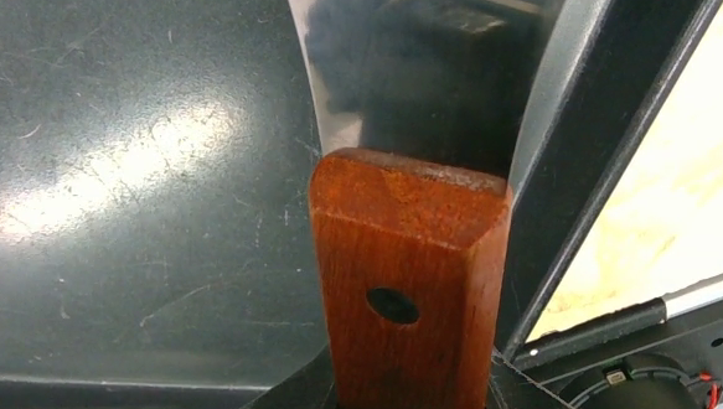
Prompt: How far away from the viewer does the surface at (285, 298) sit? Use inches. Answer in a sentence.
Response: Along the camera's viewing axis, the surface at (285, 298) is 7.8 inches out.

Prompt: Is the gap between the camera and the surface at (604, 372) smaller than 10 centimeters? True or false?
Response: False

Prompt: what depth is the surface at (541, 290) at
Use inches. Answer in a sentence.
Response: Looking through the camera, the surface at (541, 290) is about 7.0 inches away.

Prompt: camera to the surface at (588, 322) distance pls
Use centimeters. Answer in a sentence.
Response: The depth of the surface at (588, 322) is 22.4 centimeters.

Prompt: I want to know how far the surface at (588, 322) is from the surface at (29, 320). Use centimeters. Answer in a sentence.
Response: The real-world distance between the surface at (588, 322) and the surface at (29, 320) is approximately 21.5 centimeters.

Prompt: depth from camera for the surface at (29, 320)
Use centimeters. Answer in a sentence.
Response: From where the picture was taken, the surface at (29, 320) is about 19.2 centimeters away.

